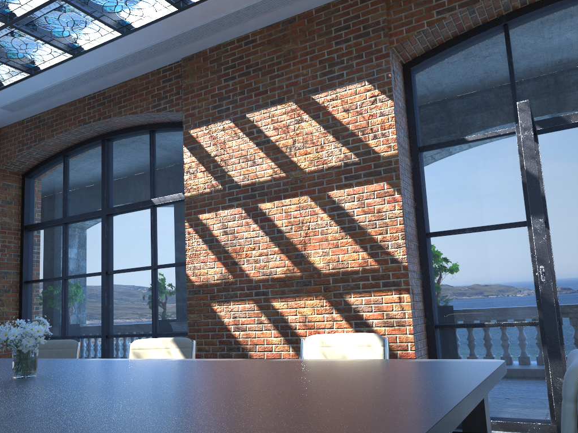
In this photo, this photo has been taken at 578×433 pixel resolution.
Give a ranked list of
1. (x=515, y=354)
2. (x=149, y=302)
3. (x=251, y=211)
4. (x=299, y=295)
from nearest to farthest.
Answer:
(x=515, y=354) < (x=299, y=295) < (x=251, y=211) < (x=149, y=302)

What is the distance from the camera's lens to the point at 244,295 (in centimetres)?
501

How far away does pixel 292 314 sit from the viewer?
4707mm

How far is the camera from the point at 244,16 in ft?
16.7

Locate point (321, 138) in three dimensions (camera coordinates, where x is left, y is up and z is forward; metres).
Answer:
(-0.30, 0.74, 4.81)

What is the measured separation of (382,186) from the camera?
444 centimetres

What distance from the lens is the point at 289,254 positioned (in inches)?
190

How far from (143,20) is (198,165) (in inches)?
60.2

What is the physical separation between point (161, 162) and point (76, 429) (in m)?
5.50

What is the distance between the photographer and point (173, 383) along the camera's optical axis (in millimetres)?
2000

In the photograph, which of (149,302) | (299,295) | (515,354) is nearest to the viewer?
(515,354)

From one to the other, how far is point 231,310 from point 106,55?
3187mm

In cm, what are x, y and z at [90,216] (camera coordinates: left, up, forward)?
(274, -1, 695)

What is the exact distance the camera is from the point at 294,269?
15.6ft

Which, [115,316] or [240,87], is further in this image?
[115,316]

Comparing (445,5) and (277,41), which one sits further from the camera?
(277,41)

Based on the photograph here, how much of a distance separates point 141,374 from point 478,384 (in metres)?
1.53

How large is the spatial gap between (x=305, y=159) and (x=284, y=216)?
583 mm

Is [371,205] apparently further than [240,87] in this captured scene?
No

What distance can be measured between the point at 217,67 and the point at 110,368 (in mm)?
3758

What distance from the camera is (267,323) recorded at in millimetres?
4831

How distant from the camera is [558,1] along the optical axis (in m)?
4.30

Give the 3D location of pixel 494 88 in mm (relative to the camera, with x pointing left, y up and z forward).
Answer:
(-1829, 1143, 4545)
